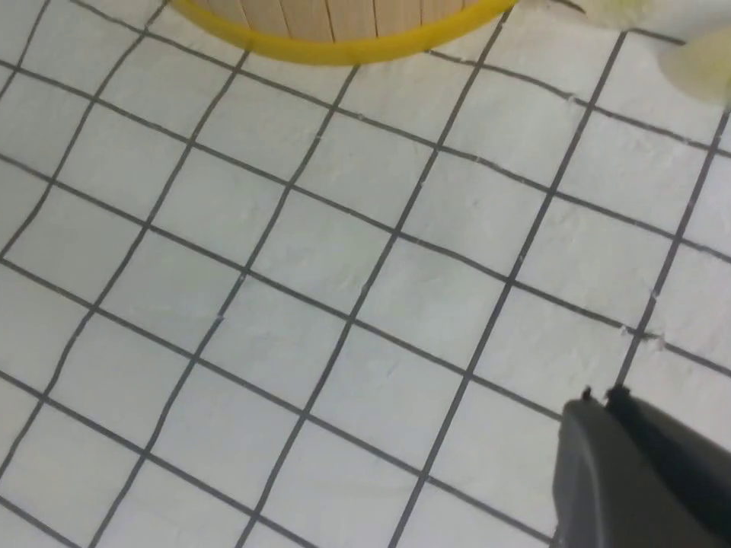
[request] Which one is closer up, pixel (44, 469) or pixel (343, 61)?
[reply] pixel (44, 469)
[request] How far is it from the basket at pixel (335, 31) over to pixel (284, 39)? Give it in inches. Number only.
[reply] 0.9
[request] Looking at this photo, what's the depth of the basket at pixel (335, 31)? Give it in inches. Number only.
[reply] 11.1
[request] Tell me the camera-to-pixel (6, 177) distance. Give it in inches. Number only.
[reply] 11.8
